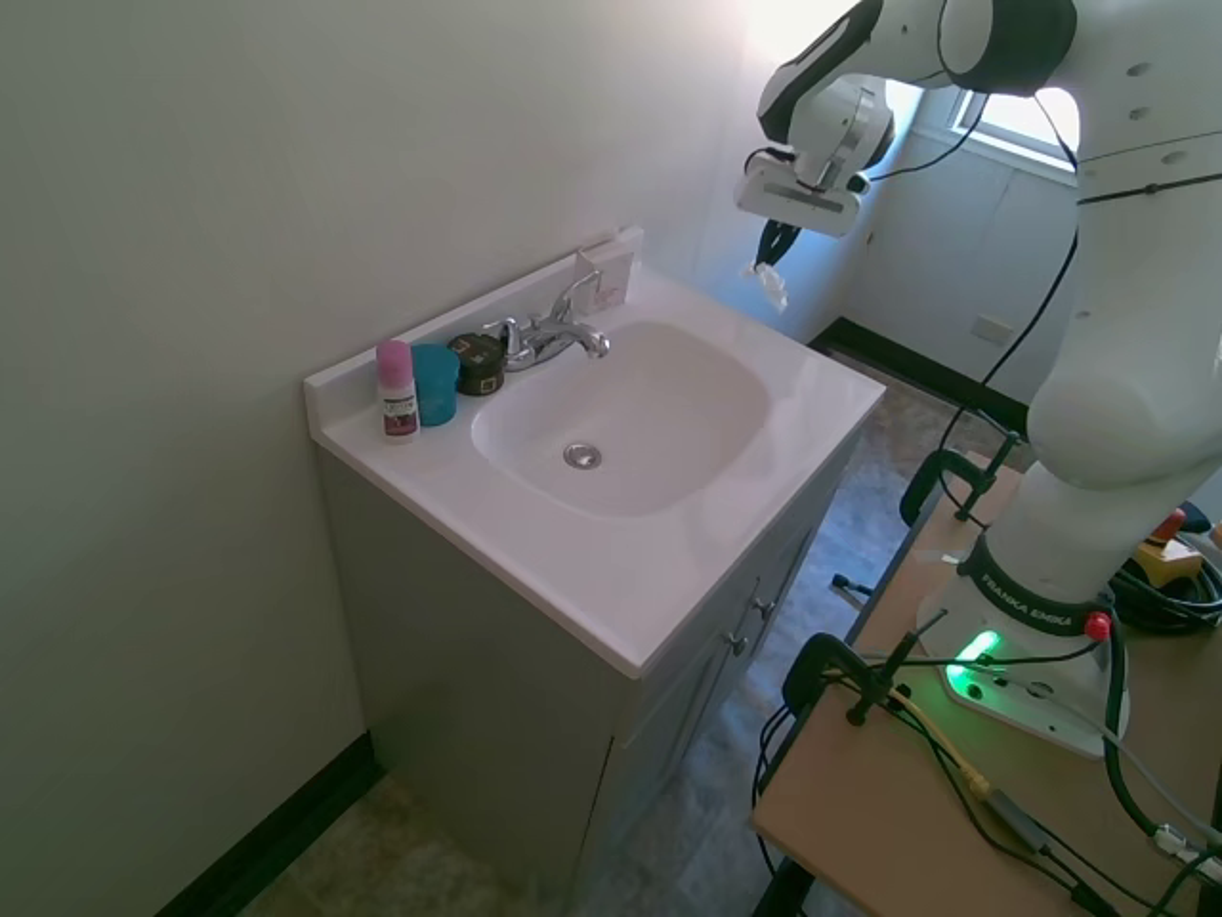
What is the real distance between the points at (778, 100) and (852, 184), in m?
0.232
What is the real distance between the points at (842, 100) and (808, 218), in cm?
22.9
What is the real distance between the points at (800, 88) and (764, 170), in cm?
20.4
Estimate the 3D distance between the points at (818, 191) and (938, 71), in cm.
35.0
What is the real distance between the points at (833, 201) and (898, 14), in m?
0.387
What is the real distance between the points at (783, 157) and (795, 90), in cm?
19.8
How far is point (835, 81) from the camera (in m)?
0.867
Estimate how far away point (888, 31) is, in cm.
78.1
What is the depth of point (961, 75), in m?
0.775
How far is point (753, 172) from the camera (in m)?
1.105
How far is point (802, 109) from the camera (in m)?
0.936
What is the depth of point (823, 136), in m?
0.966
